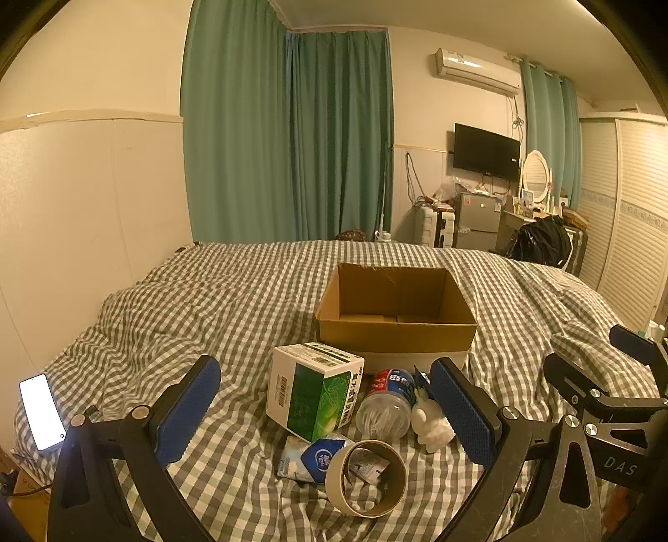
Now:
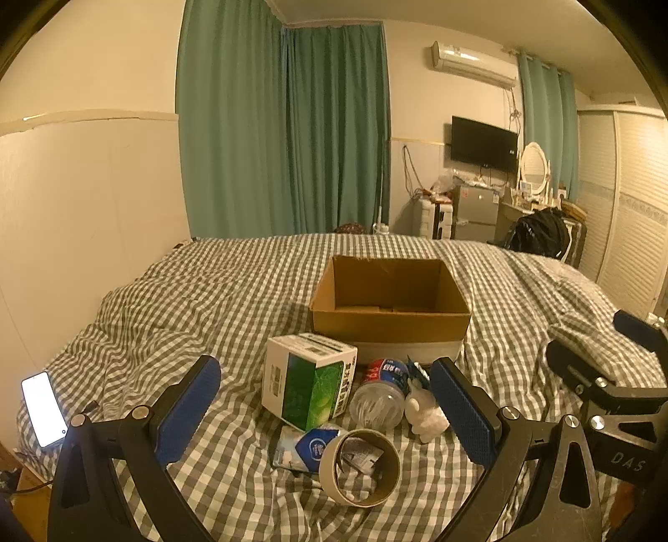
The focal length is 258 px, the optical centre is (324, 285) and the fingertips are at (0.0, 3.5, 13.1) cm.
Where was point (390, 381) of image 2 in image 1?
[397, 391]
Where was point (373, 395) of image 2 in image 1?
[380, 405]
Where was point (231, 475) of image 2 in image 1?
[236, 486]
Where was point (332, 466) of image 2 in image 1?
[339, 477]
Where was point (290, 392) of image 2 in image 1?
[296, 402]
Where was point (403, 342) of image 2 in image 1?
[409, 352]
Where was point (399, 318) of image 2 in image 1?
[405, 328]
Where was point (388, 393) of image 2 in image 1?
[394, 404]
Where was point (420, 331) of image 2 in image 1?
[426, 341]
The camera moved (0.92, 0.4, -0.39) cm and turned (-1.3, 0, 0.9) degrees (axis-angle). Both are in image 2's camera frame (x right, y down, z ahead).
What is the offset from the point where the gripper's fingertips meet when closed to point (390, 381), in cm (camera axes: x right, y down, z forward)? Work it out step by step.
Same point in image 1: (397, 391)
Lens distortion: small
Corrected for the turn = (397, 391) rotated by (1.3, 0, -0.9) degrees = (398, 383)
Disparity in x = 398 - 390 = 8 px, too small to triangulate
Estimated depth ≈ 27.9 cm
Right of the camera ≈ 7.8 cm
Down from the camera ≈ 11.3 cm
Offset = (right, down, depth) - fingertips = (7.8, 11.3, 27.9) - (0.0, 3.5, 13.1) = (7.8, 7.8, 14.8) cm
Would closing now pinch that exact spot? no
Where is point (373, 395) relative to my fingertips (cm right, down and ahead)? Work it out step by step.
Same point in image 1: (380, 405)
Lens distortion: small
Corrected for the turn = (380, 405) rotated by (1.3, 0, -0.9) degrees = (381, 397)
Disparity in x = 381 - 373 = 8 px, too small to triangulate
Estimated depth ≈ 27.4 cm
Right of the camera ≈ 5.7 cm
Down from the camera ≈ 12.7 cm
Offset = (right, down, depth) - fingertips = (5.7, 12.7, 27.4) - (0.0, 3.5, 13.1) = (5.7, 9.2, 14.3) cm
Would closing now pinch that exact spot? no
